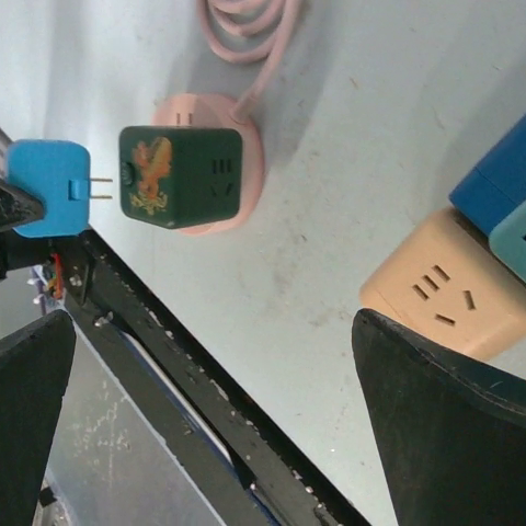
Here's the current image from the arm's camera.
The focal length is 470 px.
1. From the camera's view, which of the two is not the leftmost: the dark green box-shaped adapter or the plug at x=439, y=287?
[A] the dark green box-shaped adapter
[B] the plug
[B]
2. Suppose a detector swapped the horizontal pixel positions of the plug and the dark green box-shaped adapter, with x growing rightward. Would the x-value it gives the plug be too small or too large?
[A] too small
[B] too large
[A]
